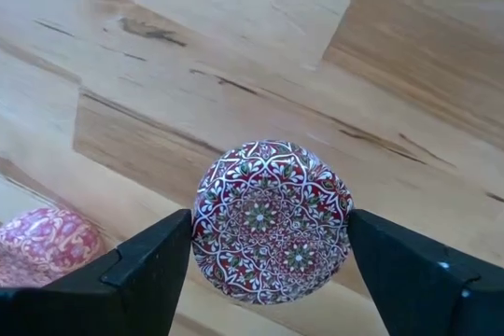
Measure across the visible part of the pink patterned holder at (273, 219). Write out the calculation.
Real span: about 6.1 cm
Edges: (266, 304), (277, 141)
Span in the image = sqrt((277 - 266)^2 + (304 - 141)^2) = 163 px
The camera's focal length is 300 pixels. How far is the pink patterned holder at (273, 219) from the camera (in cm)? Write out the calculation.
Distance from the camera = focal length * real span / span in the image = 300 * 6.1 / 163 = 11.2 cm
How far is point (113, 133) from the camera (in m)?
0.15
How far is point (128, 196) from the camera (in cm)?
16.9
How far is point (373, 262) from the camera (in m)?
0.09
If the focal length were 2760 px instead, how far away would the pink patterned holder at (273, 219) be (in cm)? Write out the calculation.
Distance from the camera = focal length * real span / span in the image = 2760 * 6.1 / 163 = 103.3 cm
